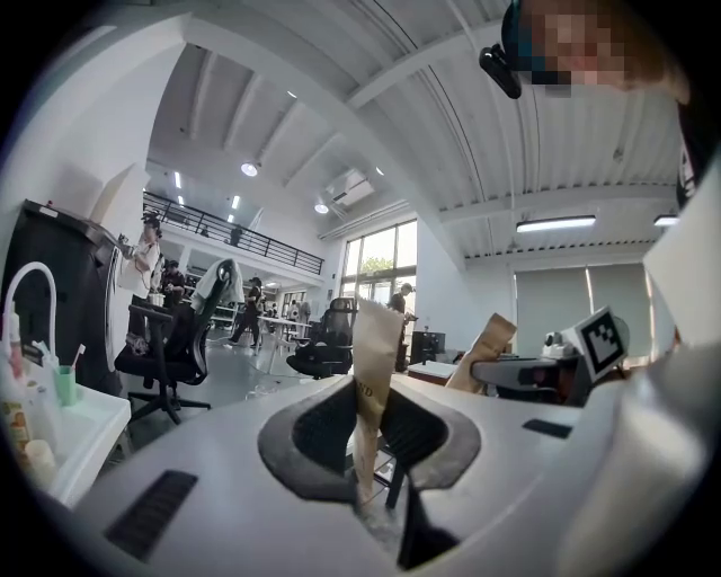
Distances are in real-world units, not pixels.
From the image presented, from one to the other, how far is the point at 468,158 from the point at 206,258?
7.05 metres

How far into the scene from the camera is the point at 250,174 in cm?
404.1

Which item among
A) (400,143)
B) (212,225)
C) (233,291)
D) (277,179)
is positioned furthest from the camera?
(277,179)

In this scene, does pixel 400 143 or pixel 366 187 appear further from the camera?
pixel 366 187

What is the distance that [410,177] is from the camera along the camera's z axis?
1.56 m

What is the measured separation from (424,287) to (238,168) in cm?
734.4

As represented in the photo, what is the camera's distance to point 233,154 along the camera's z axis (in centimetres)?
407.7

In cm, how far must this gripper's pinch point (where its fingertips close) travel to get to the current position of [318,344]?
174.9

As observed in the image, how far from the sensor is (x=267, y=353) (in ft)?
9.99

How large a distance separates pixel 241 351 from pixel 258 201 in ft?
17.55

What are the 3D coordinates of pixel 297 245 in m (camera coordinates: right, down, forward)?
(-2.630, -1.793, 6.578)

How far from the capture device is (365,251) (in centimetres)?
616.4

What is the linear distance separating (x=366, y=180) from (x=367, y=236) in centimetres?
204.1

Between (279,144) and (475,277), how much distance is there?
687.7 centimetres

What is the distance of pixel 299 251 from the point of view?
6.48 meters

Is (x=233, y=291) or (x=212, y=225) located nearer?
(x=233, y=291)

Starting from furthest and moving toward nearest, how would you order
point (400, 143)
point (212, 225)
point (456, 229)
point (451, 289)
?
point (212, 225) > point (451, 289) > point (456, 229) > point (400, 143)

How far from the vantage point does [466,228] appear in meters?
2.62

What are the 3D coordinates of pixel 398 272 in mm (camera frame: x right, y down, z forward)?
(1116, -514, 5147)

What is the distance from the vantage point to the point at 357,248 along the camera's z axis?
20.989ft

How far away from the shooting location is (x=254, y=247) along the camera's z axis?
17.191ft

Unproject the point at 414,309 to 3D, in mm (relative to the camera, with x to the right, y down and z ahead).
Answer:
(1394, 555, 4420)

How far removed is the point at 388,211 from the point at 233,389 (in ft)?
18.38

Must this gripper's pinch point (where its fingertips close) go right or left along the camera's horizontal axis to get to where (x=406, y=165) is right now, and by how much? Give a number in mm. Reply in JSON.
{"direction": "right", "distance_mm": 437}

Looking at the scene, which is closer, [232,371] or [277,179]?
[232,371]

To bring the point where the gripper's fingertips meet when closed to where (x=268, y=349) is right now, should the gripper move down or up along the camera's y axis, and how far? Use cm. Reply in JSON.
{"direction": "down", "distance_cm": 127.5}

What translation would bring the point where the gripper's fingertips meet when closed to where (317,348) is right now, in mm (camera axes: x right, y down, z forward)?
(-456, 546, 1493)
